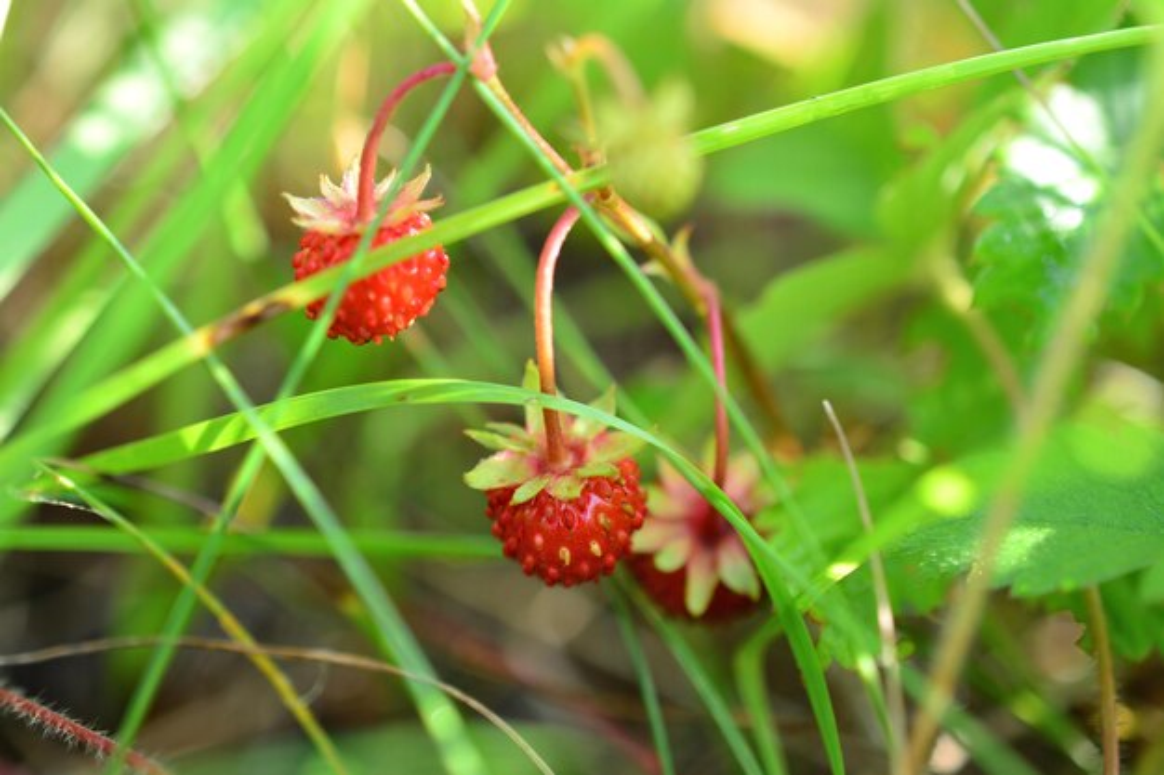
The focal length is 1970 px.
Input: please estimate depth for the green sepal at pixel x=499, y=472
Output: 14.1 cm
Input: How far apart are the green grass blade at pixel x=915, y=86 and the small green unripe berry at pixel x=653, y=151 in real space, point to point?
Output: 1.9 cm
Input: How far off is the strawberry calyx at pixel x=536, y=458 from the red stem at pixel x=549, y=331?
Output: 1.1 cm
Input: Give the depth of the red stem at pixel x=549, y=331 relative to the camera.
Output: 13.7 cm
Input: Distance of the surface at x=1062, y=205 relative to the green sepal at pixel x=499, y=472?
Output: 5.4 cm
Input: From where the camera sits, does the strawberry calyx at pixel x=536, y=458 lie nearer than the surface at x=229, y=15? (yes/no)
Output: yes
